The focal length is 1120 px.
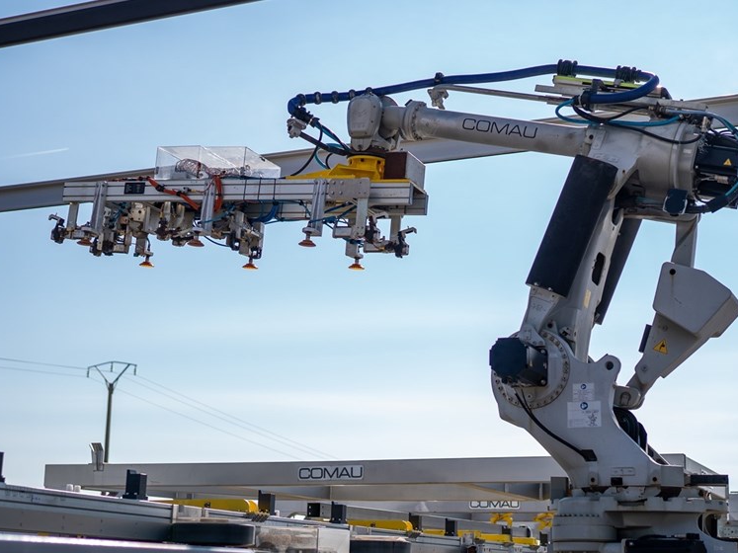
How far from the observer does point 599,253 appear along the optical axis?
873cm

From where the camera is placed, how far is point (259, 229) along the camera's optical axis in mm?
9970

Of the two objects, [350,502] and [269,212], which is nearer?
[269,212]

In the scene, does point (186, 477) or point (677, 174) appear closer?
point (677, 174)

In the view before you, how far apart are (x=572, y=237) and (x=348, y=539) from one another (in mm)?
2836

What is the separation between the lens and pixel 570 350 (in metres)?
8.32

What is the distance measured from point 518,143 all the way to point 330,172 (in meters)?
1.57

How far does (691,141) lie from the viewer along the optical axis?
331 inches

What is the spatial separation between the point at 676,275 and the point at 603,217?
2.30 ft

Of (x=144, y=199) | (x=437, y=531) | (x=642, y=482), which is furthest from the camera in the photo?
(x=437, y=531)

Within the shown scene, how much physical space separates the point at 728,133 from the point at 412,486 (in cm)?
917

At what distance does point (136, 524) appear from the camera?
721 centimetres

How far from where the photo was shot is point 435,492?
59.0ft

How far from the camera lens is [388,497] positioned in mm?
17419

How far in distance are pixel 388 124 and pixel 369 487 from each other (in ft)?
31.6

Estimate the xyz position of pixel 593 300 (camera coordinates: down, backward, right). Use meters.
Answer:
(0.19, -8.78, 1.76)

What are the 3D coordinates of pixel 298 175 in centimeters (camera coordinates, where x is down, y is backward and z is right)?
(-90, -996, -62)

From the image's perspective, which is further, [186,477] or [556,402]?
[186,477]

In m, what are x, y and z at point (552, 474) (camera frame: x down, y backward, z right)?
(2.61, -14.72, 2.42)

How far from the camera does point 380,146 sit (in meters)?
9.50

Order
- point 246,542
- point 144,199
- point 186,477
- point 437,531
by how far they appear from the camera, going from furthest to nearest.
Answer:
point 186,477 > point 437,531 > point 144,199 > point 246,542

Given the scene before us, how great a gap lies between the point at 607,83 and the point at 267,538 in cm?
476

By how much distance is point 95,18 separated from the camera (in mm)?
7139
